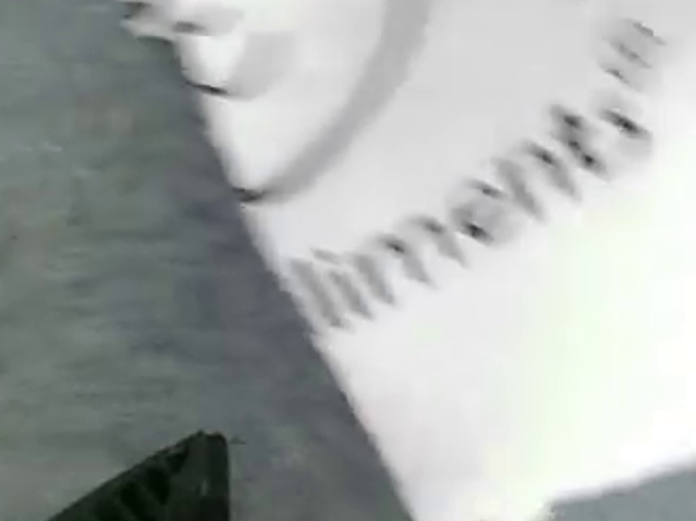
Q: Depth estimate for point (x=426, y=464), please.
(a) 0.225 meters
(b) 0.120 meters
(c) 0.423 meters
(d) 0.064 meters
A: a
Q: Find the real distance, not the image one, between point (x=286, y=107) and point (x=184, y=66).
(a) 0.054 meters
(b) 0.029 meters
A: a
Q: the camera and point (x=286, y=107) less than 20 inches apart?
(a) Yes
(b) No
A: a
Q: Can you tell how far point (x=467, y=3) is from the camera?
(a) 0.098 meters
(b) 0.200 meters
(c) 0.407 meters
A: b
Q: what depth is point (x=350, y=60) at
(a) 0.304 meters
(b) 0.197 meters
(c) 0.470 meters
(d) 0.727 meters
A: b
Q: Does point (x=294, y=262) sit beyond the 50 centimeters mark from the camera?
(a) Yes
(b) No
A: b
